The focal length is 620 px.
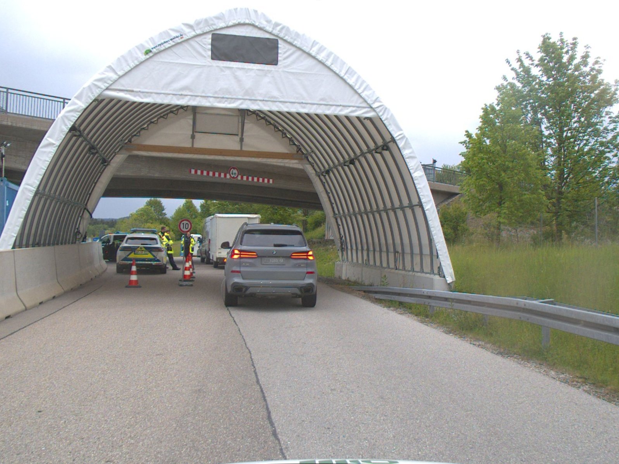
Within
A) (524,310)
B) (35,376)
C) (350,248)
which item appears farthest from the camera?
(350,248)

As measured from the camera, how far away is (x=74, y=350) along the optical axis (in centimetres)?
822

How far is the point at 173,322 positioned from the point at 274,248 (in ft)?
8.81

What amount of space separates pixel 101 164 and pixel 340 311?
13.0 m

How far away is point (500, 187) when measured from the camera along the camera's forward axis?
2648cm

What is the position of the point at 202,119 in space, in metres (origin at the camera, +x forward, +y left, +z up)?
(24.62, 4.22, 4.22)

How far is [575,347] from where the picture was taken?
8360 millimetres

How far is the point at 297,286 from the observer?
1261 cm

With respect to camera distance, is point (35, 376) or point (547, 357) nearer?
point (35, 376)

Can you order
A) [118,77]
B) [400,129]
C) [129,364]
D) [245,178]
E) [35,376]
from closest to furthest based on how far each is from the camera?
[35,376] → [129,364] → [118,77] → [400,129] → [245,178]

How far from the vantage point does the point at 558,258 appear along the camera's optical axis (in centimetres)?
1464

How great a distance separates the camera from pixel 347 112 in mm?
15460

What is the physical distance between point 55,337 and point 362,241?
14.9 metres

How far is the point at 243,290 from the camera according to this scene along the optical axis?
1256 centimetres

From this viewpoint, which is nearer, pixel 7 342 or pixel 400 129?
pixel 7 342

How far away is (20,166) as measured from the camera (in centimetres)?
3067

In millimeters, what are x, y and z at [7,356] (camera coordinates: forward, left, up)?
(7874, 3784, -1483)

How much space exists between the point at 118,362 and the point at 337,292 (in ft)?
34.4

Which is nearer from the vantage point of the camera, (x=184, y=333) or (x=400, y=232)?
(x=184, y=333)

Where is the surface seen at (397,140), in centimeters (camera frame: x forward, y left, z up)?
(1565, -220, 219)

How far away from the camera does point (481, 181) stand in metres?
25.0

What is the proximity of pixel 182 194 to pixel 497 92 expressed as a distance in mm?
25438

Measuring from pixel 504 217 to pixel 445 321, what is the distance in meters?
14.3
